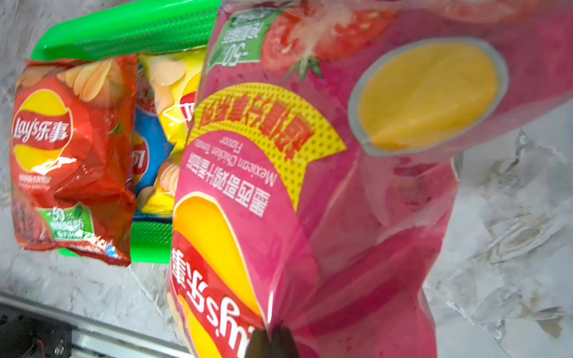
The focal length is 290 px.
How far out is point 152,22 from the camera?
0.316m

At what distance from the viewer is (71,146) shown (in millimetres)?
272

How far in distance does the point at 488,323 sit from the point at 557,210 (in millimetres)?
126

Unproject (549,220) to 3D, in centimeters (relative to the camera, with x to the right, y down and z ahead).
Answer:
(25.9, 3.9, 29.9)

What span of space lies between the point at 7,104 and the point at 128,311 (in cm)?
42.6

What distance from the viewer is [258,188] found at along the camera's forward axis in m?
0.105

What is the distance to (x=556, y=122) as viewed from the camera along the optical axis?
29.6cm

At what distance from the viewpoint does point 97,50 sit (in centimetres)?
36.5

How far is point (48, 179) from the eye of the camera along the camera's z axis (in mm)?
273

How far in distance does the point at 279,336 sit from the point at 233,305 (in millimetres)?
23

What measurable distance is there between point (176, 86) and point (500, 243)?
1.235 feet

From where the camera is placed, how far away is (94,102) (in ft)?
0.894

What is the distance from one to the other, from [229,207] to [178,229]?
3.7cm

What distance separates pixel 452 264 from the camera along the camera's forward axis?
32.1 cm

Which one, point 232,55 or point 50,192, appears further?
point 50,192

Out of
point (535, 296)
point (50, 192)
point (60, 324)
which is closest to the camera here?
point (50, 192)

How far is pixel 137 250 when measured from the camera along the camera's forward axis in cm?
32.0

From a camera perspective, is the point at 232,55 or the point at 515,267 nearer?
the point at 232,55

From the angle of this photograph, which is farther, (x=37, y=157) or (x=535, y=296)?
(x=535, y=296)

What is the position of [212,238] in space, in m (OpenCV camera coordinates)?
(-0.029, 0.022, 0.111)

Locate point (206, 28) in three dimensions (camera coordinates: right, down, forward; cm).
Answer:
(-9.2, -15.9, 32.2)

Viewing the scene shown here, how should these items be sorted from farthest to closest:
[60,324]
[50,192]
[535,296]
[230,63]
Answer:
[60,324] > [535,296] > [50,192] > [230,63]

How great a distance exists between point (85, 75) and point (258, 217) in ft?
0.910
